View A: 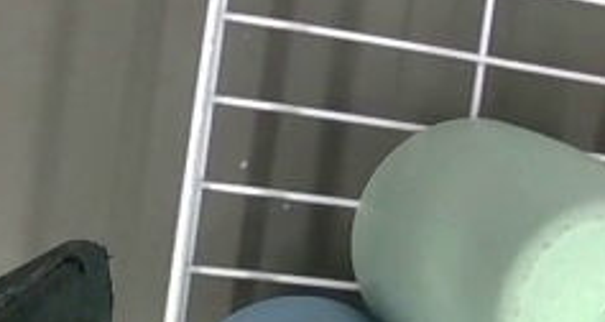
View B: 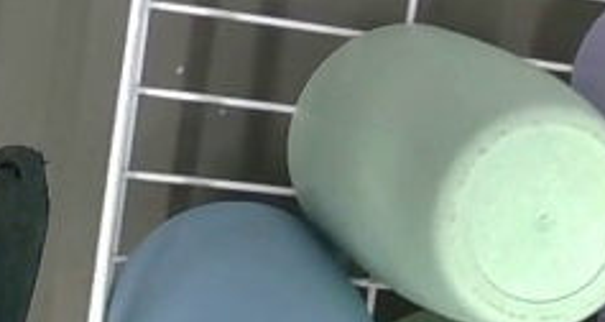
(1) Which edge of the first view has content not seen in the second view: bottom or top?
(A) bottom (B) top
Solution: B
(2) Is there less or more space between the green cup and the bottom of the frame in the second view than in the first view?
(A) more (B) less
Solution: A
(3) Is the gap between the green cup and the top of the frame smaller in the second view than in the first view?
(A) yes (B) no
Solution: A
